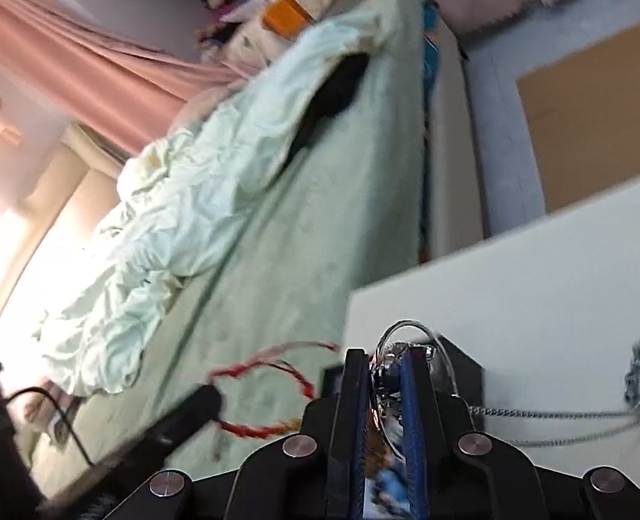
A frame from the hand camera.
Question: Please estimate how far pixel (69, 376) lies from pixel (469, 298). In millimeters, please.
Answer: Roughly 1304 millimeters in a straight line.

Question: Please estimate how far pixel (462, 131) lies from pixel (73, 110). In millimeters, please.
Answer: Roughly 2170 millimeters in a straight line.

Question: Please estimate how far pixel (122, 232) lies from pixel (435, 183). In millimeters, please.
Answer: Roughly 1028 millimeters in a straight line.

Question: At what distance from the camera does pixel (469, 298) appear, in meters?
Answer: Looks like 0.329 meters.

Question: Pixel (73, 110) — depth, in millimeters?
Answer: Roughly 2084 millimeters.

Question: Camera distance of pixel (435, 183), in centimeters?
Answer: It's 75.5 centimeters away.

